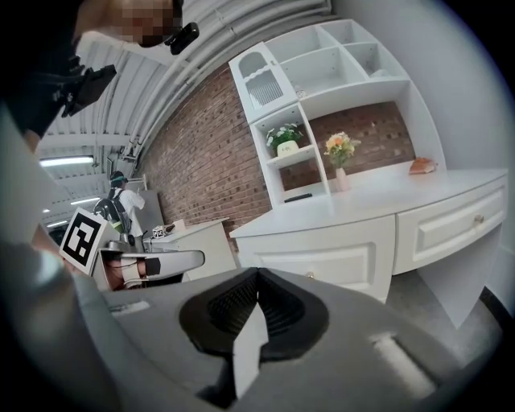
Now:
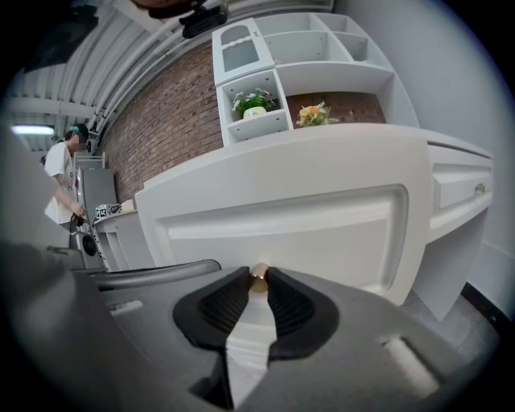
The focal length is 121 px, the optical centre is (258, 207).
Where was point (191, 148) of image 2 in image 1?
[230, 172]
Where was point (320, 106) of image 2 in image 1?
[344, 137]
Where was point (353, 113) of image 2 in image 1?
[375, 125]
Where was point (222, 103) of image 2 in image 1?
[257, 139]
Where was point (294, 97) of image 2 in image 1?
[318, 119]
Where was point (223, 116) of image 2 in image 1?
[260, 151]
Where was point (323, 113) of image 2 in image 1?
[346, 142]
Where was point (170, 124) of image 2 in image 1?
[207, 151]
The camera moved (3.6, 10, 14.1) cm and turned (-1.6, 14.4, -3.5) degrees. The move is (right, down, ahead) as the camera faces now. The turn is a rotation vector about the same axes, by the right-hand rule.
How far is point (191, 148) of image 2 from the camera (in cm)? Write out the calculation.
Match in image 1: (230, 172)
Lens distortion: too large to triangulate
Depth ≈ 84.9 cm
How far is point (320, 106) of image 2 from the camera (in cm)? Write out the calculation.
Match in image 1: (344, 137)
Lens distortion: too large to triangulate
Depth ≈ 40.9 cm
